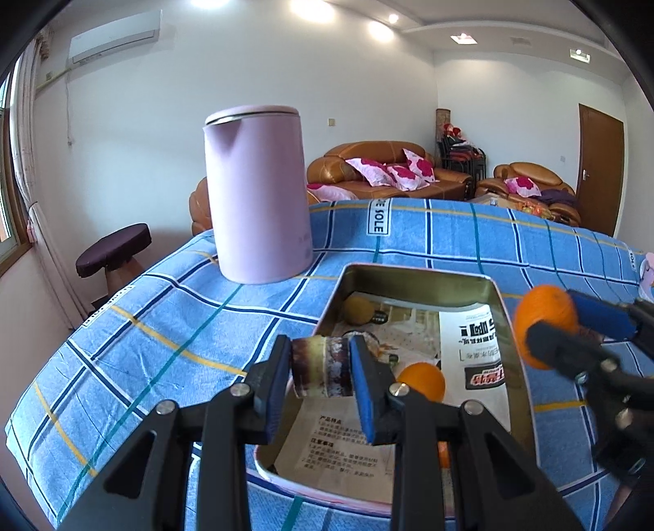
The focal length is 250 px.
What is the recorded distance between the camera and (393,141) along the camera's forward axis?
263.0cm

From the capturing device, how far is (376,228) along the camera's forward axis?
36.6cm

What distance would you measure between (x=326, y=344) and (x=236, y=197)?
0.211m

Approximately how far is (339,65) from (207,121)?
2.848 metres

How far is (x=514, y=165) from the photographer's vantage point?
249.4cm

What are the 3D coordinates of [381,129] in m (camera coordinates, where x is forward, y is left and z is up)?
(2.687, -0.774, 1.897)

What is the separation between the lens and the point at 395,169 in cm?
226.3

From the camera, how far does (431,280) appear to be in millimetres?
222

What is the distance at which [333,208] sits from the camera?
1.290 feet

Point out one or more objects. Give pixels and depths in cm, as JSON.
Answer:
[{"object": "pink kettle", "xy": [257, 196], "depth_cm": 25.9}, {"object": "small orange", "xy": [423, 380], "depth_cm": 14.0}, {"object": "metal tin", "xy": [413, 275], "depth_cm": 22.6}, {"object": "blue checked tablecloth", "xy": [163, 326], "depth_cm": 22.7}, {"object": "yellowish fruit", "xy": [357, 310], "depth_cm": 22.1}]

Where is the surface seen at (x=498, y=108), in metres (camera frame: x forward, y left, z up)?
(2.431, -2.785, 2.660)

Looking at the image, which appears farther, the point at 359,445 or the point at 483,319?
the point at 483,319

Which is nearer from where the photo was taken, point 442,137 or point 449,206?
point 449,206

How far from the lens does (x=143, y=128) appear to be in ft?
4.189

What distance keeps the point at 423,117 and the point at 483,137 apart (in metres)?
1.056

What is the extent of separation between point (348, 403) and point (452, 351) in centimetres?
10.2

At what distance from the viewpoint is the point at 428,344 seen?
0.199 meters

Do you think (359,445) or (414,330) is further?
(414,330)
